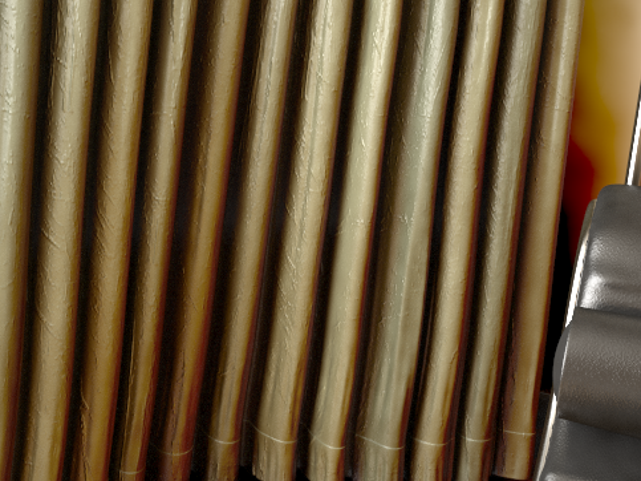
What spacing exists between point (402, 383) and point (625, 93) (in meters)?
0.76

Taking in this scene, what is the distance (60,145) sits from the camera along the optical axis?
5.94 feet

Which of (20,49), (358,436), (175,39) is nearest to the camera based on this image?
(20,49)

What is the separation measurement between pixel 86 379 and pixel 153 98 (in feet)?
1.55

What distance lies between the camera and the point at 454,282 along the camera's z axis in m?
2.23

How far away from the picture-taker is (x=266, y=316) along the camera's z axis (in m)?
2.25

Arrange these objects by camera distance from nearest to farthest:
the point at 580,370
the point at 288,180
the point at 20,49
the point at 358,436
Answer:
the point at 580,370 < the point at 20,49 < the point at 288,180 < the point at 358,436

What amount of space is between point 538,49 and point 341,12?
401mm

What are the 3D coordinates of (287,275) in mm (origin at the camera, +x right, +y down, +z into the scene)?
(-60, 62, 2184)

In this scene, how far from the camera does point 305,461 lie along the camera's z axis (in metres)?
2.35

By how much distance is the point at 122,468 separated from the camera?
6.93ft

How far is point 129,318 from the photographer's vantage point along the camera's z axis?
2049 mm

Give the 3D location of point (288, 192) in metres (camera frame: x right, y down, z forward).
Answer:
(-0.06, -0.09, 2.15)

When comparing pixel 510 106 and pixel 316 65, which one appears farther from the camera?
pixel 510 106

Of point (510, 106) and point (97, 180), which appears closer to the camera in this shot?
point (97, 180)

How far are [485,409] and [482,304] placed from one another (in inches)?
8.1

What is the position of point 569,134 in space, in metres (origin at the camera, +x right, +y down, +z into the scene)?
(0.53, -0.22, 2.48)

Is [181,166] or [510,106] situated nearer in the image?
[181,166]

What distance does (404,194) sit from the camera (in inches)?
85.8

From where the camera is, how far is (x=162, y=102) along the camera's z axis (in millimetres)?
1905

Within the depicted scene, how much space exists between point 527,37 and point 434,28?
7.5 inches

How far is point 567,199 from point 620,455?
117 cm

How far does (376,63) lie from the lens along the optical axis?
2.06m
